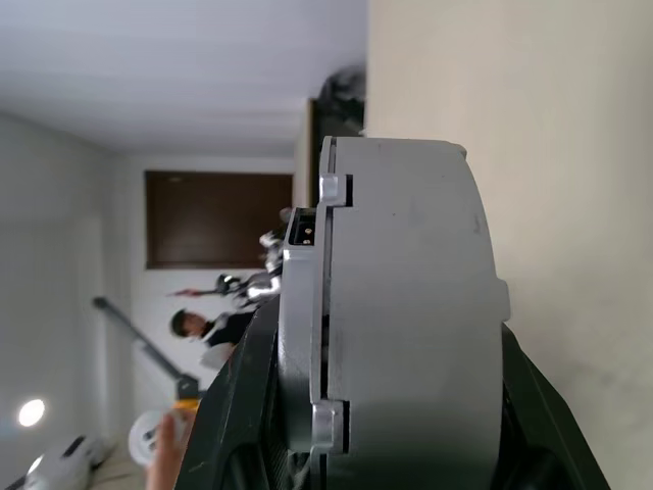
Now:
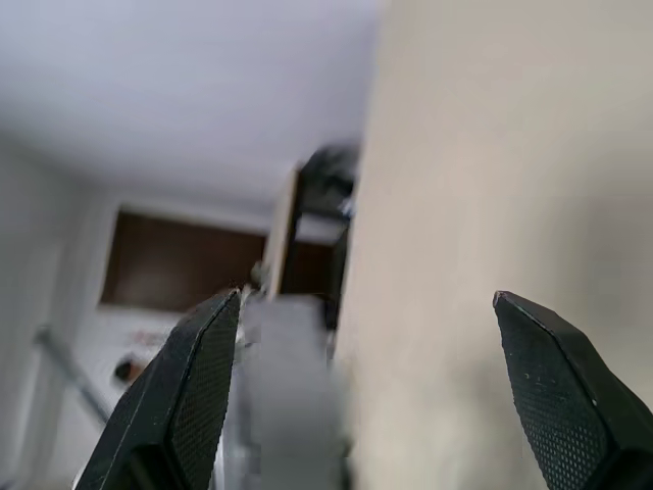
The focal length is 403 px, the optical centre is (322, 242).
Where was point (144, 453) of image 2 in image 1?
on the gripper
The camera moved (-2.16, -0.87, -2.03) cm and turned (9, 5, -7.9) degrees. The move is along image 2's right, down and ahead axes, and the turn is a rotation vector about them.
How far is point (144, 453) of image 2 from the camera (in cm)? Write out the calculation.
Match in image 1: it moves with the camera, so can't triangulate
Estimated depth ≈ 6.0 cm
